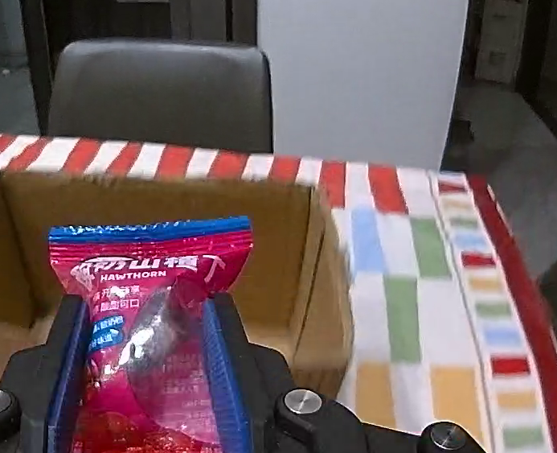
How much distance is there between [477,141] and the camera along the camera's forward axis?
248.7 centimetres

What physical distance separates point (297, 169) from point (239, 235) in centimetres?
52.0

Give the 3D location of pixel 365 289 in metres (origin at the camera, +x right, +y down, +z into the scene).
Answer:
(0.086, 0.061, 0.479)

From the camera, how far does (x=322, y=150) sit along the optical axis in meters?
1.516

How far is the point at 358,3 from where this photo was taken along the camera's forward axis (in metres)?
1.245

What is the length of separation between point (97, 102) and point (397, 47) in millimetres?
895

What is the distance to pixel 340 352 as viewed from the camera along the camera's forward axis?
0.226 m

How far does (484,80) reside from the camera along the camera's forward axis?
328.0 centimetres

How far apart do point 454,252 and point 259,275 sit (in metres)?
0.264

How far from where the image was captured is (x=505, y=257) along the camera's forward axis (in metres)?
0.529

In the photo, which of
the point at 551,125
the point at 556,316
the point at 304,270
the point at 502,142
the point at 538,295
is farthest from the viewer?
the point at 551,125

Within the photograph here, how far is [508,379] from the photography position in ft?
1.295

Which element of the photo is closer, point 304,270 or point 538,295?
point 304,270

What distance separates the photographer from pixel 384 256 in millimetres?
521

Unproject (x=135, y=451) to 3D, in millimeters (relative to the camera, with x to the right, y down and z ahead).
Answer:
(-28, 49, 97)

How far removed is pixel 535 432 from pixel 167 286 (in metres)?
0.375

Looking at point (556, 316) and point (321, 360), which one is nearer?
point (321, 360)
